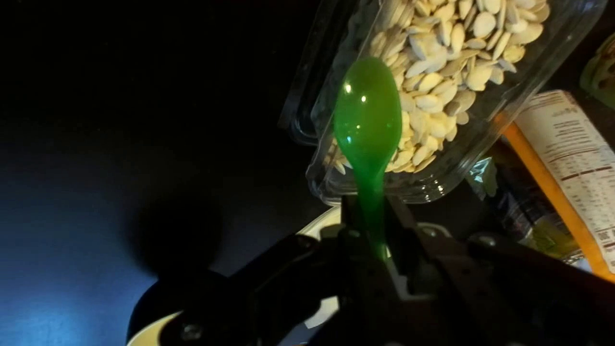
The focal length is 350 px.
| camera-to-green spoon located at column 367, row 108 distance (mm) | 146 |
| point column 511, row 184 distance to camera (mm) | 356 |
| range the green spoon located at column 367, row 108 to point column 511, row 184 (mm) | 279 |
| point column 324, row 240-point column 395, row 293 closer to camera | point column 395, row 293 |
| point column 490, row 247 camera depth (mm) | 115 |
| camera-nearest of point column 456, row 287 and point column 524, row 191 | point column 456, row 287 |
